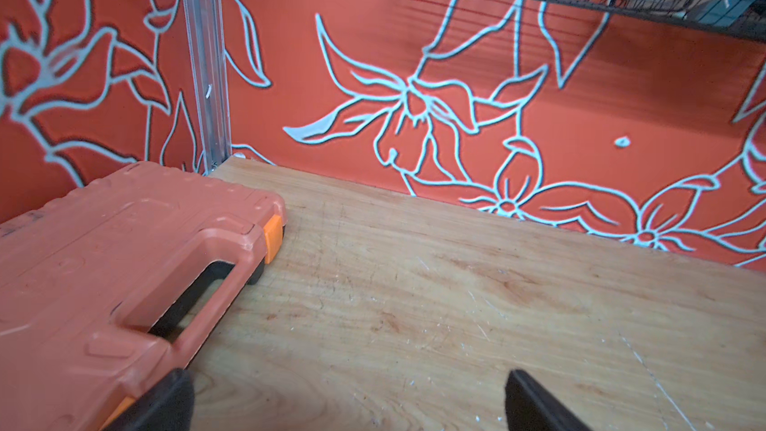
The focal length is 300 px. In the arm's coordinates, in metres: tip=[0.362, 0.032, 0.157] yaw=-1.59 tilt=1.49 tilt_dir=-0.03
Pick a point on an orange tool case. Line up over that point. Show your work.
Orange tool case: at (43, 305)
Going straight down, the gripper lands: below the image
Offset right in the image ≈ -0.186 m
Offset up in the image ≈ 0.077 m
Image right, in the arm's axes = (cos(yaw), sin(yaw)) = (cos(-1.59), sin(-1.59)) = (-0.019, -1.000)
Image up, in the arm's axes = (-sin(yaw), cos(yaw)) = (1.000, -0.019)
Move = offset right × image right + offset up × image up = -0.186 × (-0.019, -1.000) + 0.077 × (1.000, -0.019) = (0.081, 0.185) m
Goal = tip + move = (0.362, 0.032) + (0.081, 0.185) = (0.443, 0.217) m
Distance to move = √(0.081² + 0.185²) = 0.202 m
Lined up before moving (within 0.02 m)? 0.202 ≥ 0.02, so no
